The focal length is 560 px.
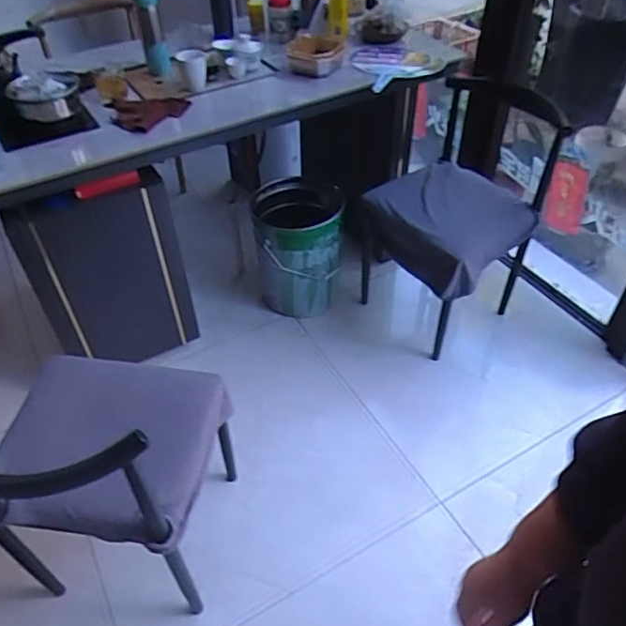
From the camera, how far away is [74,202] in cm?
134.7

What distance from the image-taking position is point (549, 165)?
1.647 meters

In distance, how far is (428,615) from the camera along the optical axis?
1.237 meters

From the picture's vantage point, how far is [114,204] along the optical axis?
55.56 inches

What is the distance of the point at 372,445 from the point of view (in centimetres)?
155.2

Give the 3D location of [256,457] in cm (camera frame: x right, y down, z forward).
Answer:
(-15.3, 39.1, 150.3)

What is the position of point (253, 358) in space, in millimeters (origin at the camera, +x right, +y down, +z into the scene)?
(-186, 144, 1741)

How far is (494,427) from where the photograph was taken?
1608mm

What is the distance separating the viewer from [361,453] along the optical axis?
1.529m

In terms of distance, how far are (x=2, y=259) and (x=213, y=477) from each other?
4.310 feet

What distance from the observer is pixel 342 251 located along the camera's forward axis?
73.52 inches

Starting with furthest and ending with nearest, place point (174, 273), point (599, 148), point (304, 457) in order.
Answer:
point (599, 148) > point (174, 273) > point (304, 457)

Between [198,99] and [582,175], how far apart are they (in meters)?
1.194

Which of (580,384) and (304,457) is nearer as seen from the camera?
(304,457)

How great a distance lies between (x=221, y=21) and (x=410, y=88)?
2.682ft

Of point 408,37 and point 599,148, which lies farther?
point 599,148

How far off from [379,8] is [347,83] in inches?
15.86

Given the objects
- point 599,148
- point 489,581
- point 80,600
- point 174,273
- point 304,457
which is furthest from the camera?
point 599,148

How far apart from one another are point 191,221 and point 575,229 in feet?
4.152

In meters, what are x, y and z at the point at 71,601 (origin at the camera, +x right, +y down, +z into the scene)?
(-0.554, 0.662, 1.273)

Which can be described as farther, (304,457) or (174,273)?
(174,273)

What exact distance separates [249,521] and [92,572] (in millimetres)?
380

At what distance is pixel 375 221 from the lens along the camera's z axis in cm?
155.9
